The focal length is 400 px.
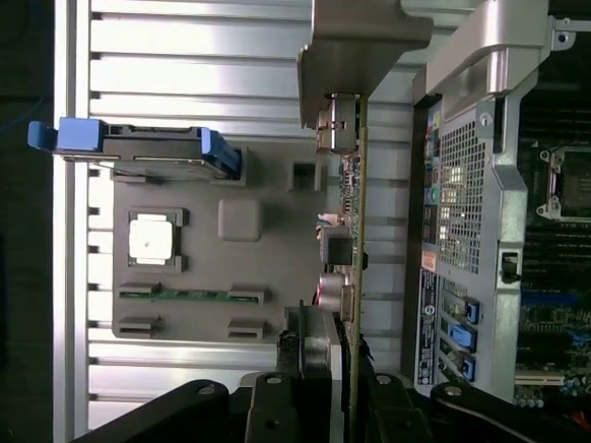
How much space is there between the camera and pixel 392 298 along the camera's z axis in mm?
418

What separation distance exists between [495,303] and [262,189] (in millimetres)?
243

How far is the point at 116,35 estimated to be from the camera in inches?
16.37

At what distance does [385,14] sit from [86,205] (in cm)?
41.1

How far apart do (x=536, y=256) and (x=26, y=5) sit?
5.017 ft

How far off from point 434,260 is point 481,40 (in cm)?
19.0

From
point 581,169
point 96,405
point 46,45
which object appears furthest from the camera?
point 46,45

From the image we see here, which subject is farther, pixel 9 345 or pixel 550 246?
pixel 9 345

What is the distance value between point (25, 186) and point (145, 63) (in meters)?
1.098

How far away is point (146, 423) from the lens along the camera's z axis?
8.4cm

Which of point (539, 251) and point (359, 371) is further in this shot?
point (539, 251)

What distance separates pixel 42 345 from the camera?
50.56 inches

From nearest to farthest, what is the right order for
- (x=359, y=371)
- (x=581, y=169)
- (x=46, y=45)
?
(x=359, y=371) → (x=581, y=169) → (x=46, y=45)

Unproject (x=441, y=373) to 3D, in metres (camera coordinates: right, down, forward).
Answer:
(0.142, 0.148, 0.381)

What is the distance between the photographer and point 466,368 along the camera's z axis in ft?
0.922

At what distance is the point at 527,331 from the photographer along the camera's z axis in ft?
1.309

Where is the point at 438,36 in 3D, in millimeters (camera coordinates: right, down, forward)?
(147, -190, 409)

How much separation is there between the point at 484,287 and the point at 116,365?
1.223ft

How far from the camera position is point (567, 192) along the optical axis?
39.2 centimetres

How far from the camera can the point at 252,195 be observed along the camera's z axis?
1.348 feet

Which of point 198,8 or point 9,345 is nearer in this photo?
point 198,8

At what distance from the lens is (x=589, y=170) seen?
391mm

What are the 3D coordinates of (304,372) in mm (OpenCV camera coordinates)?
(2, 43, 113)
